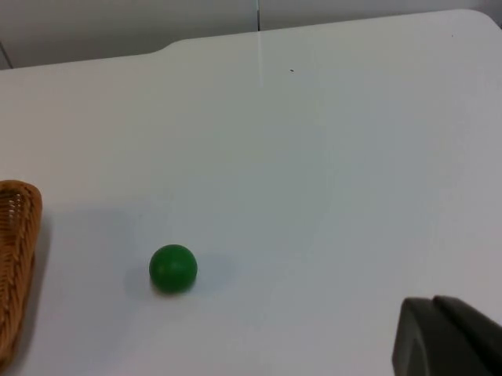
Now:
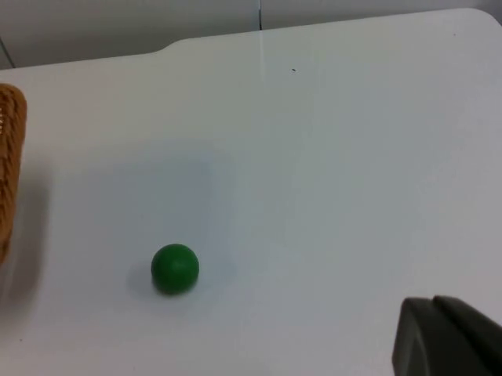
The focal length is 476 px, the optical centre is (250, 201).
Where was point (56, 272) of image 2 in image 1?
[54, 273]
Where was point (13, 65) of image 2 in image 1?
[11, 66]
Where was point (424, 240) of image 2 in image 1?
[423, 240]
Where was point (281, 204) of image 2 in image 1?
[280, 205]
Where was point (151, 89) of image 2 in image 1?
[150, 90]
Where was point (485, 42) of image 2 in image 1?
[484, 43]
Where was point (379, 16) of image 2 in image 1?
[378, 17]
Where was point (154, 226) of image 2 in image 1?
[152, 227]
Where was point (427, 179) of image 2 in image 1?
[426, 180]
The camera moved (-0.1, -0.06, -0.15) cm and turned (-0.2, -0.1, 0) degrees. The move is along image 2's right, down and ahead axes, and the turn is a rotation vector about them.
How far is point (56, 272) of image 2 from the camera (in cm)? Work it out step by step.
Match in image 1: (54, 273)
Lens distortion: small
With the camera's turn undone = (54, 273) rotated by (0.2, 0.1, 0) degrees = (55, 271)
Shift in x = 55 − 56 = -1 px, too small to triangulate
Depth ≈ 47.0 cm
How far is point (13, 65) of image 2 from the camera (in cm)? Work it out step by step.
Match in image 1: (11, 66)
Lens distortion: small
With the camera's turn undone = (11, 66) rotated by (0.2, 0.1, 0) degrees = (12, 64)
Shift in x = 12 − 13 = -1 px, too small to triangulate
Depth ≈ 78.1 cm
